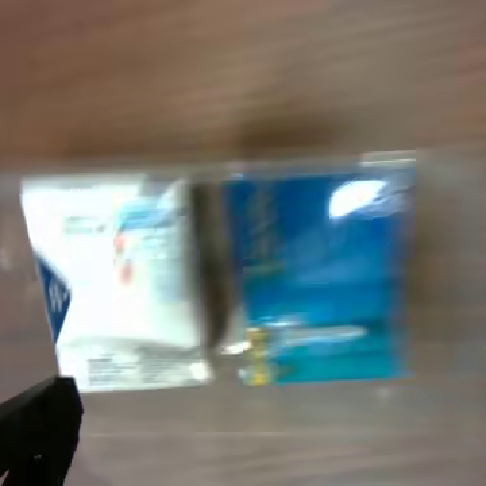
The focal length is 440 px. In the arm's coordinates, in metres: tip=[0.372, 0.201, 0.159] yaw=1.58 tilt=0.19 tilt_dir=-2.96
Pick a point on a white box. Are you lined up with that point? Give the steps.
White box: at (118, 289)
Where the gripper would land: (291, 252)
Gap right in the image ~ -0.088 m
Gap up in the image ~ -0.020 m
Image right, in the arm's axes = (cos(yaw), sin(yaw)) = (cos(1.58), sin(1.58)) = (-0.009, 1.000)
Image up, in the arm's axes = (-sin(yaw), cos(yaw)) = (-1.000, -0.009)
Move = gap right * image right + gap up * image up = -0.088 * (-0.009, 1.000) + (-0.020) * (-1.000, -0.009) = (0.021, -0.088) m
New position = tip + move = (0.372, 0.201) + (0.021, -0.088) = (0.393, 0.113) m
Length of the move = sqrt(0.021**2 + (-0.088)**2) = 0.090 m
Lined up (within 0.02 m)? 0.090 >= 0.02, so no
